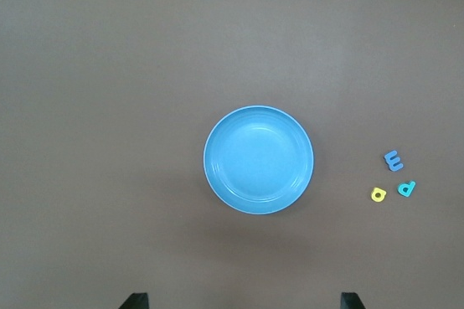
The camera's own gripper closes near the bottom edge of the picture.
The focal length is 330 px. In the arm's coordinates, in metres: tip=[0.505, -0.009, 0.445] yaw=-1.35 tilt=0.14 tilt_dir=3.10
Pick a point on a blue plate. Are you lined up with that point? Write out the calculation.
Blue plate: pixel (257, 159)
Going straight down, the gripper lands at: (269, 156)
Gap right in the picture ≈ -0.023 m
Gap up in the picture ≈ -0.005 m
Picture right, in the arm's axes = (cos(yaw), sin(yaw)) = (cos(-1.35), sin(-1.35)) = (0.219, -0.976)
Picture up, in the arm's axes = (-sin(yaw), cos(yaw)) = (0.976, 0.219)
Move = gap right · picture right + gap up · picture up = -0.023 · (0.219, -0.976) + (-0.005) · (0.976, 0.219) = (-0.010, 0.021) m
New position = tip + move = (0.505, -0.009) + (-0.010, 0.021) = (0.495, 0.012) m
Length of the move = √((-0.010)² + 0.021²) = 0.023 m
Lined up (within 0.02 m)? 0.023 ≥ 0.02, so no
